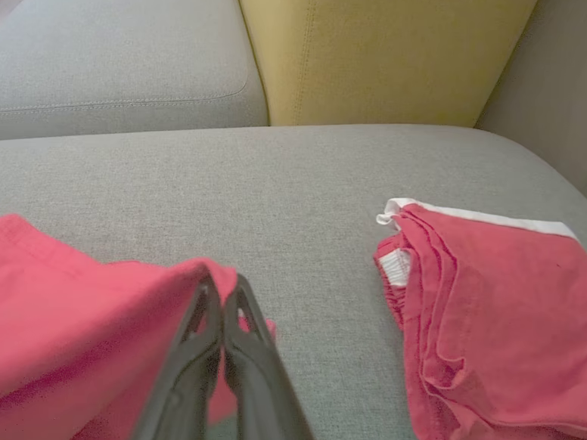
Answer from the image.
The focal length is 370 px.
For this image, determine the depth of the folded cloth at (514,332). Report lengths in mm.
220 mm.
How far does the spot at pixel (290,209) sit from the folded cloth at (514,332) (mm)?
180 mm.
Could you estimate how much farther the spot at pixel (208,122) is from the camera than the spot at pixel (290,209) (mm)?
255 mm.
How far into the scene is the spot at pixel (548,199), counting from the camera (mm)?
416 mm.
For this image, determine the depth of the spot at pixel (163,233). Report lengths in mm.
291 mm.
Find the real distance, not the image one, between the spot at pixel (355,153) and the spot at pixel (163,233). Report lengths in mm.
226 mm.
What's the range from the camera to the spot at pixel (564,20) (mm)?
511 mm.
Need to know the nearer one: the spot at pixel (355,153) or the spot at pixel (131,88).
The spot at pixel (355,153).
